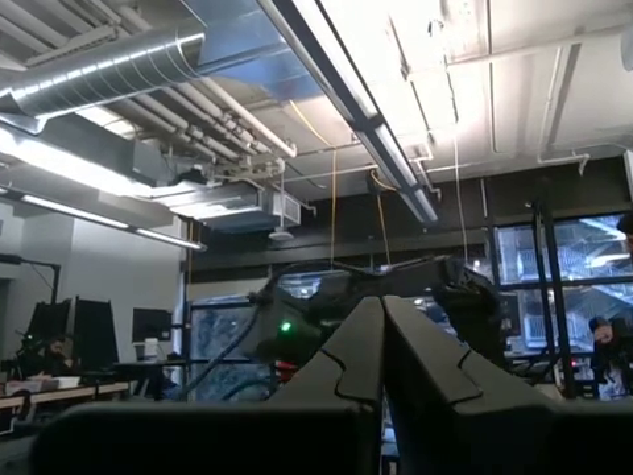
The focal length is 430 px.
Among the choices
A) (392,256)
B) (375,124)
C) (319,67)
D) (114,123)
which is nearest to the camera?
(319,67)

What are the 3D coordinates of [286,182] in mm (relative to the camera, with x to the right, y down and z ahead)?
(-334, -633, 5005)

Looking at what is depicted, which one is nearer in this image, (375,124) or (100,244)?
(375,124)

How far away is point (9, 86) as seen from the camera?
2.775m

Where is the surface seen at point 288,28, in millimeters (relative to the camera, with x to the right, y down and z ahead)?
(-126, -953, 1961)

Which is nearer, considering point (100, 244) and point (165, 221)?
point (100, 244)

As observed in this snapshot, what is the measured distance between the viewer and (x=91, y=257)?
478.4 cm

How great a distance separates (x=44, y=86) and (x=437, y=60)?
2499mm

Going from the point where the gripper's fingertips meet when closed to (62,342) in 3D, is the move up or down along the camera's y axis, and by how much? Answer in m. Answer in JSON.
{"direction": "down", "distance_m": 0.861}

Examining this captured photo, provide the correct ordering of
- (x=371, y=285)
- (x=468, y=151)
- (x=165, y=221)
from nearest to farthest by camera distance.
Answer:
(x=371, y=285) < (x=468, y=151) < (x=165, y=221)

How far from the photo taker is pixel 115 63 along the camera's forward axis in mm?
2414

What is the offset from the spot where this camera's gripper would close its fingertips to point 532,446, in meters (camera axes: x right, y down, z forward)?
(0.002, -0.001, -0.071)

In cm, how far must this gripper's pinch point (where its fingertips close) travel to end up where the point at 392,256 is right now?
486.4

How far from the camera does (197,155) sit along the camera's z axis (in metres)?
4.220

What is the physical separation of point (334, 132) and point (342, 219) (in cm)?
145.5

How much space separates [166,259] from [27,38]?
313.8cm

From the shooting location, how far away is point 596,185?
4.296 meters

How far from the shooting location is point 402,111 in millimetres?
3509

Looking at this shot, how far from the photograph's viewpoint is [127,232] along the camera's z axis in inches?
203.18

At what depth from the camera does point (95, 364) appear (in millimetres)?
3855

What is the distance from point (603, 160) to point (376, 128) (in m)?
3.072

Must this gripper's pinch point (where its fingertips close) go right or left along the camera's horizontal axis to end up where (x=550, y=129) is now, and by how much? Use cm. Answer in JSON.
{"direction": "right", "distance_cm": 215.8}

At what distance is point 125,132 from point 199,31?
6.544 feet

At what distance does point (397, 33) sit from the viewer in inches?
106.29

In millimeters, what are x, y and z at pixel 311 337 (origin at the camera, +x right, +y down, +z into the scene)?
(-4, 100, 430)

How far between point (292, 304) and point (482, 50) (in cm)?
304.4

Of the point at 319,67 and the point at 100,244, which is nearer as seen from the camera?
the point at 319,67
